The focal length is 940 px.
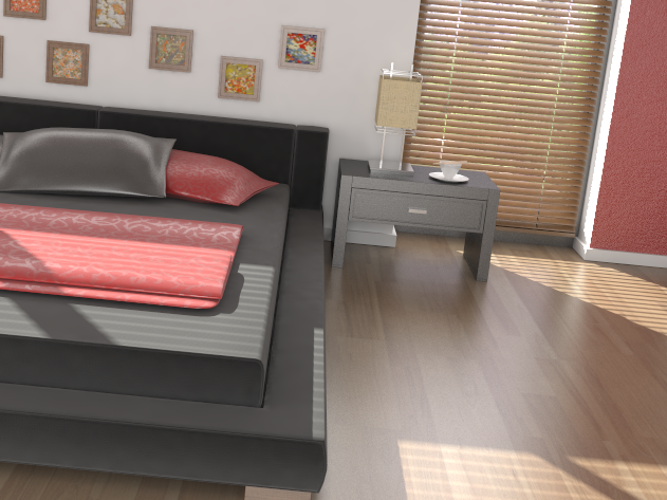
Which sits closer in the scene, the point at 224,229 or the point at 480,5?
the point at 224,229

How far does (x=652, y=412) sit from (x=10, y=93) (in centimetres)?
317

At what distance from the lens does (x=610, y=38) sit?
4.70 meters

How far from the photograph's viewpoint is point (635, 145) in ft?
15.2

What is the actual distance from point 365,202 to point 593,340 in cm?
113

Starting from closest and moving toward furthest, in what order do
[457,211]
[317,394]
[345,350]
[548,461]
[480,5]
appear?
1. [317,394]
2. [548,461]
3. [345,350]
4. [457,211]
5. [480,5]

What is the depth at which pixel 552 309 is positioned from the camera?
398 centimetres

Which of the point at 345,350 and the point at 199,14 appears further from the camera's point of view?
the point at 199,14

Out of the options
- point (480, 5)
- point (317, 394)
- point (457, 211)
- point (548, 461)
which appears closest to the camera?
point (317, 394)

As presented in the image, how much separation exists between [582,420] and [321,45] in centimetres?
220

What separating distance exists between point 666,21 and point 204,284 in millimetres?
2888

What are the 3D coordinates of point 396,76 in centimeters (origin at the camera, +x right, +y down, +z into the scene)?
(30, -82, 443)

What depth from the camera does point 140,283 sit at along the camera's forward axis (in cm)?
267

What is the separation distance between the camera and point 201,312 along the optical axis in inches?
103

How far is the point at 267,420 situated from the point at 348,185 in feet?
6.39

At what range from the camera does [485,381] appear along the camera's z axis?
317cm

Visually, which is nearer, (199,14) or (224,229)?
(224,229)

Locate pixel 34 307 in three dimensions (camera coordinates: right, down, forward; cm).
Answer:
(-81, 15, 252)

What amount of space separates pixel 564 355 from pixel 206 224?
4.54ft

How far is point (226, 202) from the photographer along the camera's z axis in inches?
147

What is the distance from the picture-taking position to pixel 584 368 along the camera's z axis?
3.38 metres

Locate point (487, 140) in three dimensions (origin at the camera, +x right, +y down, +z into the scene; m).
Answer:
(0.79, -0.56, 4.80)

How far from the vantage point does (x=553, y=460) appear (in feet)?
8.81
